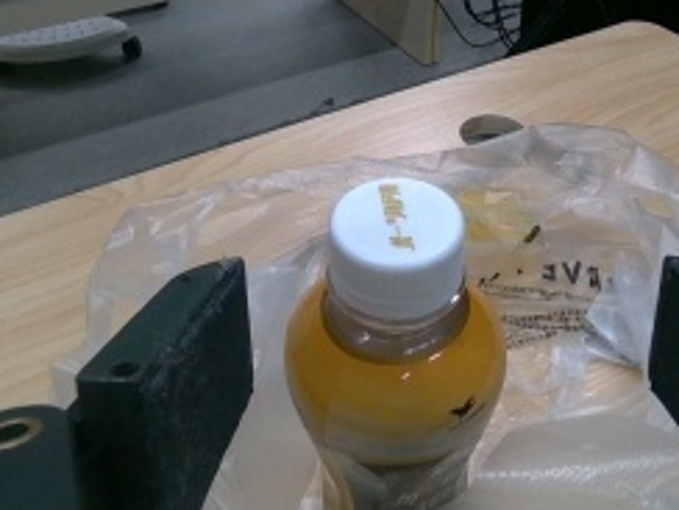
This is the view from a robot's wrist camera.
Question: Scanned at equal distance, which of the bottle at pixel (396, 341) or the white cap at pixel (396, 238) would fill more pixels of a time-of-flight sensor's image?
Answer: The bottle.

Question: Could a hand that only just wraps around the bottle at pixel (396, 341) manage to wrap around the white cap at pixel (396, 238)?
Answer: Yes.

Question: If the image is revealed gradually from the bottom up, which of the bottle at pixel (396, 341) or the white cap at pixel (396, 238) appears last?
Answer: The white cap.

